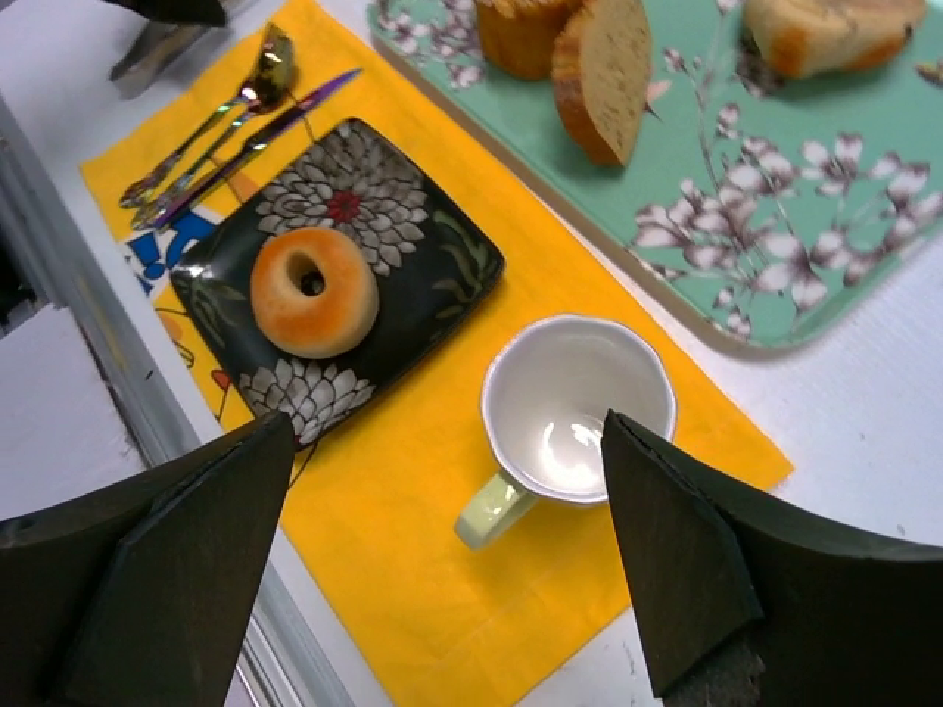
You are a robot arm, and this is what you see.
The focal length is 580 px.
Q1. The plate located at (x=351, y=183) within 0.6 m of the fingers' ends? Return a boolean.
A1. True

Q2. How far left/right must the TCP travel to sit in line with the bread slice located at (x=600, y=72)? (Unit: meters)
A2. It's 0.084 m right.

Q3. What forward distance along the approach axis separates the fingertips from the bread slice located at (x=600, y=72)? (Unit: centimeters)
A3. 28.1 cm from the fingertips.

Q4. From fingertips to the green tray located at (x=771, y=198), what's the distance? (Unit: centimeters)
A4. Around 32.7 cm, I'd say.

